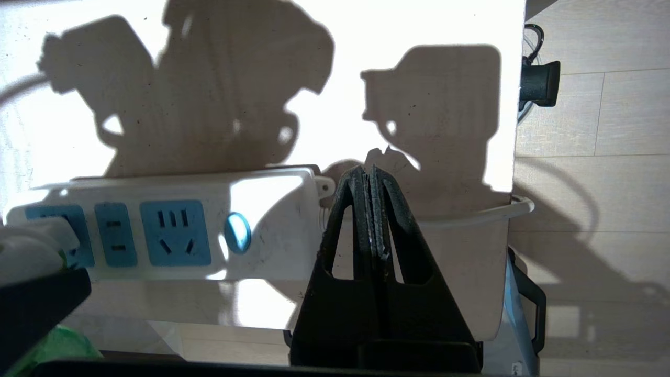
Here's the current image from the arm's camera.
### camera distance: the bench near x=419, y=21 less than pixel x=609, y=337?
Yes.

